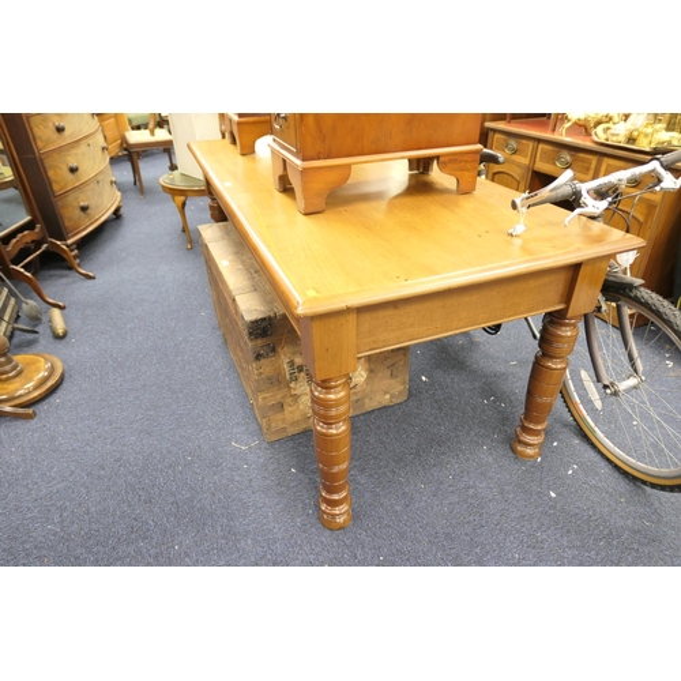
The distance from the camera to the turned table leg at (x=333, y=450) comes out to 1.89 m.
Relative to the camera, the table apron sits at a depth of 1.73 m.
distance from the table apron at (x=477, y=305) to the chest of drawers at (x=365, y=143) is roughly 0.61 m
